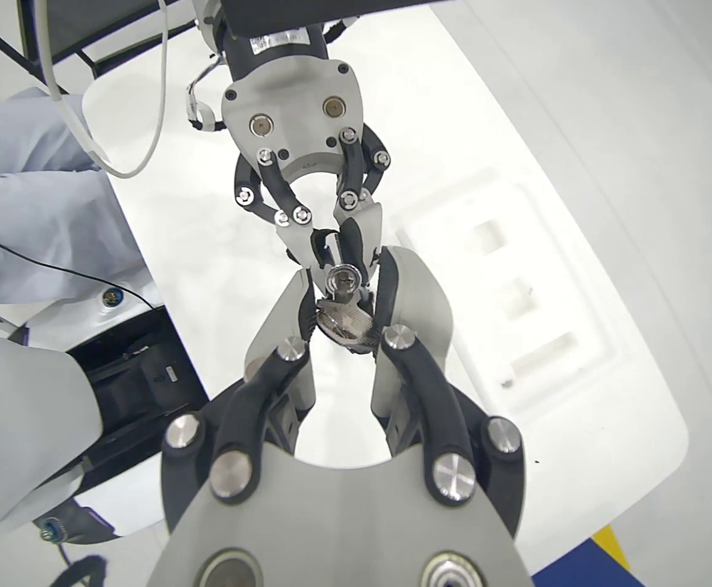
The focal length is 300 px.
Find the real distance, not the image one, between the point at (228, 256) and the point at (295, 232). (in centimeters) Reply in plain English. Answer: The direct distance between the point at (228, 256) and the point at (295, 232) works out to 30.9 centimeters.
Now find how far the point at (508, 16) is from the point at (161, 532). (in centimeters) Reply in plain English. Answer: The point at (161, 532) and the point at (508, 16) are 243.4 centimeters apart.
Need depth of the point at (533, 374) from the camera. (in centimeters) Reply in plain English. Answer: In camera coordinates, the point at (533, 374) has a depth of 40.2 centimeters.
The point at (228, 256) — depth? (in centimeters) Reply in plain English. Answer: The camera depth at the point at (228, 256) is 42.9 centimeters.
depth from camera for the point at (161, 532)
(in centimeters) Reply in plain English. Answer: The camera depth at the point at (161, 532) is 100.4 centimeters.
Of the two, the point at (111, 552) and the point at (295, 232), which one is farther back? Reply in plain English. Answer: Of the pair the point at (111, 552) and the point at (295, 232), the one farther out is the point at (111, 552).
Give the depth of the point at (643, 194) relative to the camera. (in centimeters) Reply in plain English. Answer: In camera coordinates, the point at (643, 194) has a depth of 107.2 centimeters.
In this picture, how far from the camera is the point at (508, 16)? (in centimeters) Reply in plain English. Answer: The point at (508, 16) has a depth from the camera of 111.3 centimeters.
